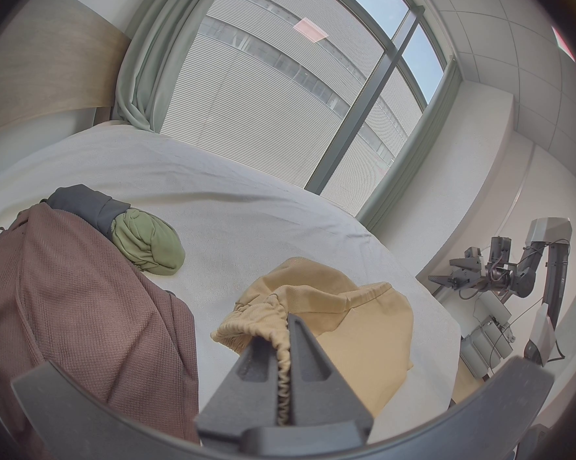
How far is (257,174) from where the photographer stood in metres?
1.002

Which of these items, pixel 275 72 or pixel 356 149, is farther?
pixel 356 149

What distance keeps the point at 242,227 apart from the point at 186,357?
1.053ft

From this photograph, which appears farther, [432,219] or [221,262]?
[432,219]

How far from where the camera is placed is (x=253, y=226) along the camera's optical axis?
457mm

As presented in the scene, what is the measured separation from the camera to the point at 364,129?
1310 millimetres

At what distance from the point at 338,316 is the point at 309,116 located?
1.410 metres

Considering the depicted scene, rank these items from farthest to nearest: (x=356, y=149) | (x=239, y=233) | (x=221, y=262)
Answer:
(x=356, y=149), (x=239, y=233), (x=221, y=262)

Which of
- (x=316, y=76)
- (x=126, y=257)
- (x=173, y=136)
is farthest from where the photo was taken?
(x=316, y=76)

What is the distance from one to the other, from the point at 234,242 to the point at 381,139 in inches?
69.78

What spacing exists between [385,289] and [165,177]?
23.67 inches

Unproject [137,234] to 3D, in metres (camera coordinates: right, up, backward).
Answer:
(-0.215, -0.007, -0.190)

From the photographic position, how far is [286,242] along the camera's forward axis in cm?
47.7

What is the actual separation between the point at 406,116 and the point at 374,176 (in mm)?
772

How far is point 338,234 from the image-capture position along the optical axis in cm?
80.0

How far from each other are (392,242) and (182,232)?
7.125 ft

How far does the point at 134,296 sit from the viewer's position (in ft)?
0.448

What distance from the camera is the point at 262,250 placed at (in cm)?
39.1

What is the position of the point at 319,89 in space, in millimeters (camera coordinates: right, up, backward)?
(256, 1075, -1055)

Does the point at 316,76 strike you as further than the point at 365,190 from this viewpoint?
No

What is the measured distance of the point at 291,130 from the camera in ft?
3.893

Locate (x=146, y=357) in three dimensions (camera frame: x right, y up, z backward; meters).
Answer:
(-0.134, -0.125, -0.106)

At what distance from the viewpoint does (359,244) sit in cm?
84.6
